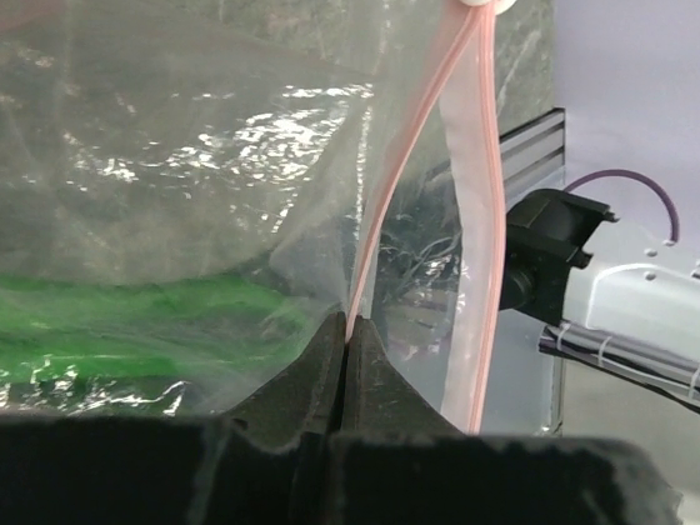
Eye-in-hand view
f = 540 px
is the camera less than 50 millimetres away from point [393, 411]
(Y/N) N
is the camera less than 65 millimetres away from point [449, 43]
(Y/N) N
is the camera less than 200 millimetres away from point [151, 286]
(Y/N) N
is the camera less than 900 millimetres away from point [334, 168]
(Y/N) Y
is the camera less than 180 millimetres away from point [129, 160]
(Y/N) N
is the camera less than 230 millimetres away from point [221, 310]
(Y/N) N
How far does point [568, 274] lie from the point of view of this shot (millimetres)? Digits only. 328
